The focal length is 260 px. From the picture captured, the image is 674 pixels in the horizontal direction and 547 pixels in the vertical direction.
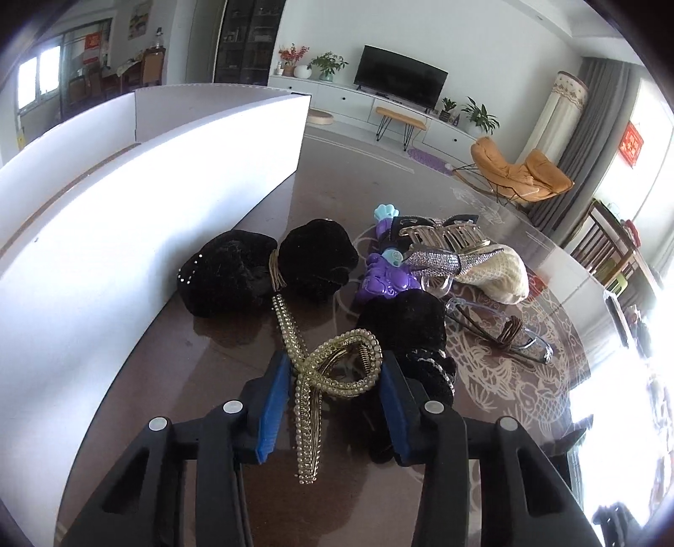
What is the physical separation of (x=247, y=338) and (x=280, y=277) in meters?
0.044

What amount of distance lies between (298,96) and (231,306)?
22.3 centimetres

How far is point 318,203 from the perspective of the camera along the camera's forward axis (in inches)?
10.53

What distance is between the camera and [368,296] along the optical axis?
17.5 cm

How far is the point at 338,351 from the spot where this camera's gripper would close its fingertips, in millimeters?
7

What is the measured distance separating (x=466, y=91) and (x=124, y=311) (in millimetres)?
3093

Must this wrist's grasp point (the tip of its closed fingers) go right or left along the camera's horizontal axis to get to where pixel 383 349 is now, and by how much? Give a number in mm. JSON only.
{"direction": "right", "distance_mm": 28}

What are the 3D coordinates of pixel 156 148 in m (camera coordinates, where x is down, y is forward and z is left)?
(-0.069, 0.090, 0.084)

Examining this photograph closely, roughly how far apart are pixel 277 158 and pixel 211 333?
7.37 inches

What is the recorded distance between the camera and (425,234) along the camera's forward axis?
18.1cm

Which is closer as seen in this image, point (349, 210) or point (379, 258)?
point (379, 258)

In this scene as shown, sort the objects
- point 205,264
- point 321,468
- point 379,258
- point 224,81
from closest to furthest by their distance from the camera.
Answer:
point 321,468 < point 205,264 < point 379,258 < point 224,81

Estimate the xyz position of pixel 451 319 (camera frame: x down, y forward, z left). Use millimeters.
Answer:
(24, 205, -104)

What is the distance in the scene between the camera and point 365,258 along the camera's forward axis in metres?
0.227

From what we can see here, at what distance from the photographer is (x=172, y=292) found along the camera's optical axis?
15.9 centimetres

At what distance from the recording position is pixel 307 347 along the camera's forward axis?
0.162 m

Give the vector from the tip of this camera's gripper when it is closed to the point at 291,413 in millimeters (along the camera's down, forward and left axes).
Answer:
(33, 2, 21)

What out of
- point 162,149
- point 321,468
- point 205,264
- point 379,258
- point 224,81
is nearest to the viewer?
point 162,149

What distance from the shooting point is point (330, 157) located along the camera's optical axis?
0.360 m

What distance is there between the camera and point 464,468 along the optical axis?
0.160 feet

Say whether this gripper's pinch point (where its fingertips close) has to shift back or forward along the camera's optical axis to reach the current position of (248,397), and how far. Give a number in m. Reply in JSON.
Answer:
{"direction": "back", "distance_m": 0.048}

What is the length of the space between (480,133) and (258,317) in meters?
3.001

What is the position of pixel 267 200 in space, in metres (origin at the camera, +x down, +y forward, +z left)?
(-0.096, 0.254, 0.065)

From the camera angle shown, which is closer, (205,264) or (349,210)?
(205,264)

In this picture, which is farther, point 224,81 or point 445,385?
point 224,81

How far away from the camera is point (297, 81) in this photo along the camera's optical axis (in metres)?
2.130

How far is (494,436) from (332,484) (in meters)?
0.092
